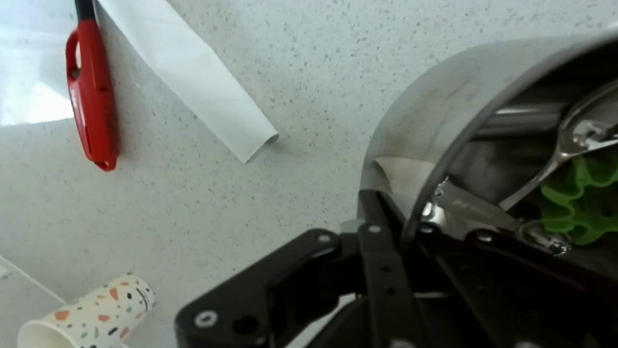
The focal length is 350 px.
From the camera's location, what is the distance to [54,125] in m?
0.42

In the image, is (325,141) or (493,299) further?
(325,141)

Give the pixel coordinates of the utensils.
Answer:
(475, 207)

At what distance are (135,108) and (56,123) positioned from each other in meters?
0.12

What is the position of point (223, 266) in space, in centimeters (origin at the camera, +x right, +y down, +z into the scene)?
(-10.1, 10.4, 40.8)

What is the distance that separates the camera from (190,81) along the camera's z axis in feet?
1.00

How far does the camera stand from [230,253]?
39.9 centimetres

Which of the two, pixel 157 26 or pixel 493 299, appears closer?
pixel 493 299

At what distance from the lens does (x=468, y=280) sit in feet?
0.30

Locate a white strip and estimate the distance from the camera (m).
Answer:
(193, 86), 0.304 m

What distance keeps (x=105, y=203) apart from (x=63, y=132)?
97 mm

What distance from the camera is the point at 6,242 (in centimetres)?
51.7

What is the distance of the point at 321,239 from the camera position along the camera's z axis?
0.12 m

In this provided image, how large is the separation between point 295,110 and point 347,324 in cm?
26.1

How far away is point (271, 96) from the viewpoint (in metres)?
0.33

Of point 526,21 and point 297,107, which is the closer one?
point 526,21

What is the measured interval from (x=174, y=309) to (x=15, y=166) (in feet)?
0.92

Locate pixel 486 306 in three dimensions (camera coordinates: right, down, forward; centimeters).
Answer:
(4.0, 3.0, 8.1)

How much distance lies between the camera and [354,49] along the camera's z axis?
0.30 m
